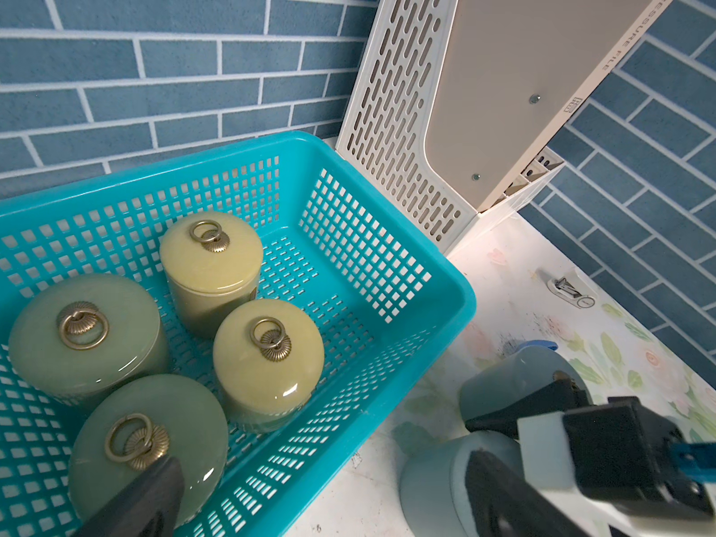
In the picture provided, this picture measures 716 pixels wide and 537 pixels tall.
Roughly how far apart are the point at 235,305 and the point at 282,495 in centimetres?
14.3

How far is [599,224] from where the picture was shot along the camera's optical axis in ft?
1.97

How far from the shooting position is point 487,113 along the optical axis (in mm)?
367

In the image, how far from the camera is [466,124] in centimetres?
38.3

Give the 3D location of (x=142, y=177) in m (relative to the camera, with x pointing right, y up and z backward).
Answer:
(-0.181, 0.071, -0.235)

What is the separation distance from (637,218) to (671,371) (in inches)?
9.13

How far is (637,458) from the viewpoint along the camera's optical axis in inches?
5.55

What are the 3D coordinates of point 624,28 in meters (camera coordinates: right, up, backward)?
(0.211, 0.180, -0.281)

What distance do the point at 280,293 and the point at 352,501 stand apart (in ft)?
0.67

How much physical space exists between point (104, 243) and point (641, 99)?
72.7 centimetres

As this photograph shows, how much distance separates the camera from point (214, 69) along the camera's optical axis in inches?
14.45

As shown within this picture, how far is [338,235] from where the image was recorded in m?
0.36

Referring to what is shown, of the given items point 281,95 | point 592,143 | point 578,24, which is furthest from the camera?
point 592,143

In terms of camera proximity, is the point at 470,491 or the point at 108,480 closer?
the point at 470,491

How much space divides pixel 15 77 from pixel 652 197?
83.3 centimetres

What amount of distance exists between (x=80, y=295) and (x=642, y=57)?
0.74 m

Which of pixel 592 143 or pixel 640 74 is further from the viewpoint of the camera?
pixel 592 143

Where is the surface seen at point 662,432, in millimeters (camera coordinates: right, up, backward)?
(140, -71, -153)

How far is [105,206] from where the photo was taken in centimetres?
22.3

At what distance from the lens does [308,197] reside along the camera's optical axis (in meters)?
0.37

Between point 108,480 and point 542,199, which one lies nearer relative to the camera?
point 108,480

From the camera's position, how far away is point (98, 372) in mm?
161

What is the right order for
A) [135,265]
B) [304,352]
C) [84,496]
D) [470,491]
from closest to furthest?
[470,491], [84,496], [304,352], [135,265]
